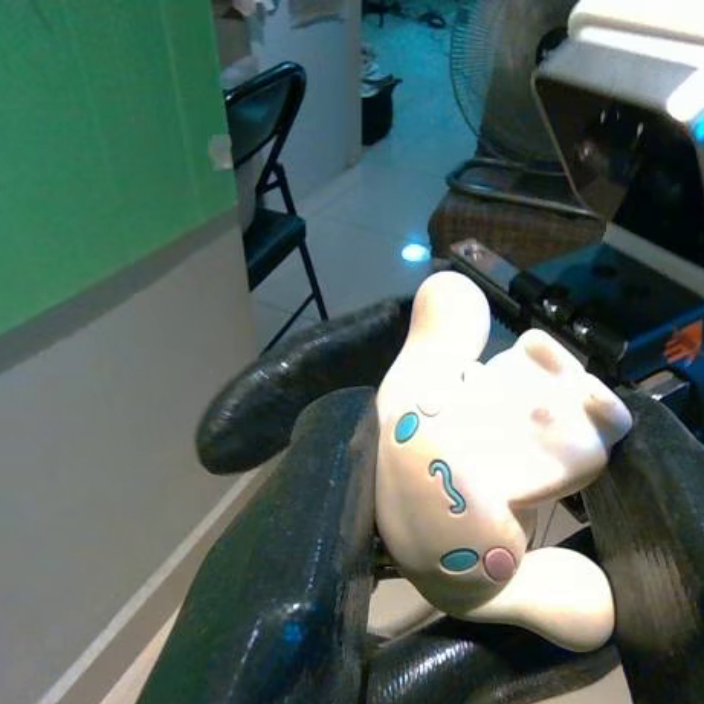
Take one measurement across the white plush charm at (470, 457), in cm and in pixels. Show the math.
Real size ≈ 3.1 cm
Endpoints: (379, 449), (602, 469)
Size in pixels = √((602 - 379)² + (469 - 449)²) = 224 px
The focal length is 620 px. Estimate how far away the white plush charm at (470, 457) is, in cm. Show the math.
Depth = focal length × real size / size in pixels = 620 × 3.1 / 224 = 8.6 cm
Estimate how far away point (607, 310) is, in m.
0.140
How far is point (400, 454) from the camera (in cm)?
8.3
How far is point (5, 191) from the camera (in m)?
0.534
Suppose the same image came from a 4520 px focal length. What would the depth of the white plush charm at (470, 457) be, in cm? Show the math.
Depth = focal length × real size / size in pixels = 4520 × 3.1 / 224 = 62.6 cm
